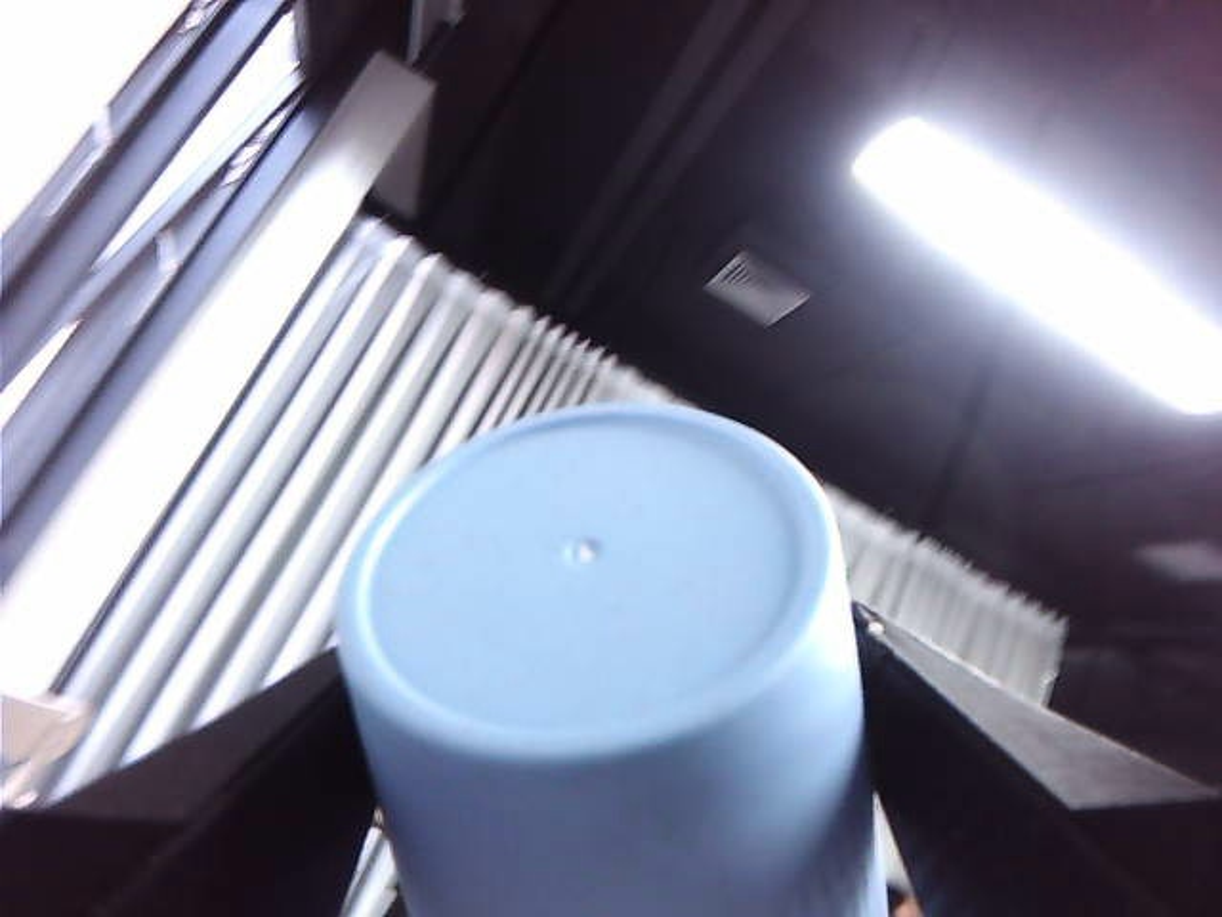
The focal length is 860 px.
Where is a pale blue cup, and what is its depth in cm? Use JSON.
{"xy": [590, 574], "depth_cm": 9.4}
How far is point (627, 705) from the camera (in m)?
0.082
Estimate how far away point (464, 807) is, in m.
0.084
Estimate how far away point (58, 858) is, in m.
0.061
